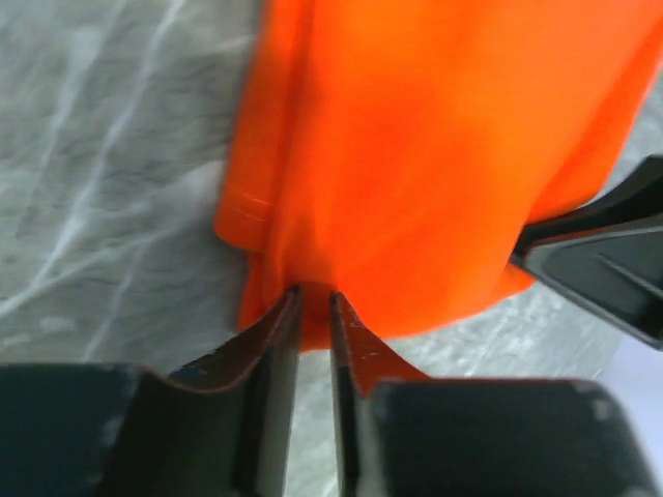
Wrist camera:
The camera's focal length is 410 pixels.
Operator: Looking at this frame, how far are the fingertips from the orange tee seen at (408, 129)?
[A] 0.073 meters
[B] 0.103 meters
Robot: [A]
